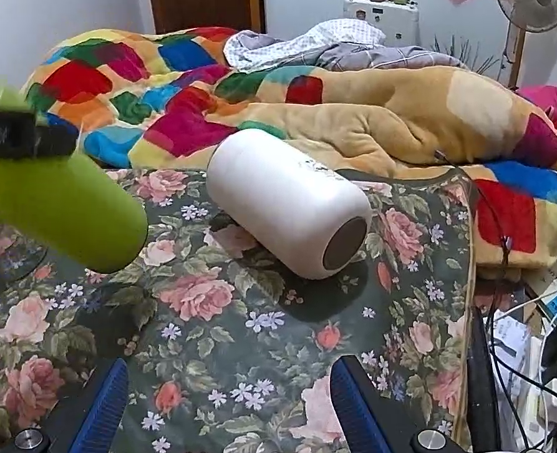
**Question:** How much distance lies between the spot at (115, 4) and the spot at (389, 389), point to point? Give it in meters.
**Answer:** 2.853 m

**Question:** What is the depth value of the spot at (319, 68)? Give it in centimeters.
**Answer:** 80.3 cm

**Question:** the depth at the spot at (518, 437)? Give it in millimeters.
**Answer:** 354 mm

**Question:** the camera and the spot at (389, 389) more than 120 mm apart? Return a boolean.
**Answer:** true

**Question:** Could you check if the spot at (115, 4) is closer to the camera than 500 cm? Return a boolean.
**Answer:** true

